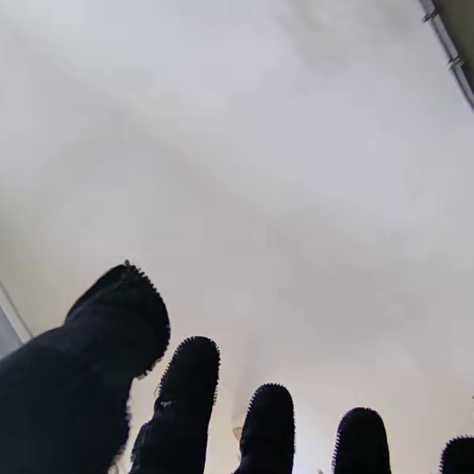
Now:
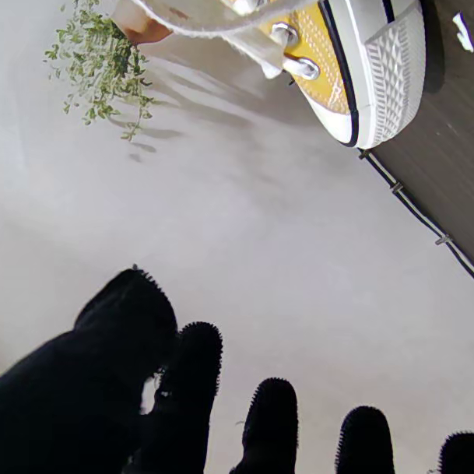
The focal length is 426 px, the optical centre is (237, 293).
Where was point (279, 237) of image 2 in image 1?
[311, 103]
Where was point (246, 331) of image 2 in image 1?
[257, 202]
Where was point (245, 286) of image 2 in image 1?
[265, 152]
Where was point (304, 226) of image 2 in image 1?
[341, 95]
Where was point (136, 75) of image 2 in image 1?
out of view
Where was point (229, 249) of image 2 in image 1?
[254, 108]
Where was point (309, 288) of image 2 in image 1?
[332, 166]
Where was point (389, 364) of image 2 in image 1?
[398, 259]
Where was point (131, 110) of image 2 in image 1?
out of view
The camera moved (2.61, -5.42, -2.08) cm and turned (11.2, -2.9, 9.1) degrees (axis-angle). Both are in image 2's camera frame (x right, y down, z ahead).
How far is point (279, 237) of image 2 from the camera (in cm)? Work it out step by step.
In image 1: (311, 103)
Lens distortion: small
Without the rotation = (311, 103) rotated by (-11.2, 2.9, -9.1) degrees = (305, 184)
Disparity in y = 184 - 237 = -53 px
Pixels from centre = 184 - 293 = -109 px
Depth = (focal length · move down - pixels from centre · move ahead) / disparity = (426 · (-5.42) - (-109) · (-2.08)) / (-53) = (-2308.92 - 226.72) / (-53) = -2535.64 / (-53) = 47.8 cm
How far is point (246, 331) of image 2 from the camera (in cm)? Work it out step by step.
In image 1: (257, 202)
Lens distortion: small
Without the rotation = (257, 202) rotated by (-11.2, 2.9, -9.1) degrees = (270, 283)
Disparity in y = 283 - 331 = -48 px
Pixels from centre = 283 - 293 = -10 px
Depth = (focal length · move down - pixels from centre · move ahead) / disparity = (426 · (-5.42) - (-10) · (-2.08)) / (-48) = (-2308.92 - 20.8) / (-48) = -2329.72 / (-48) = 48.5 cm
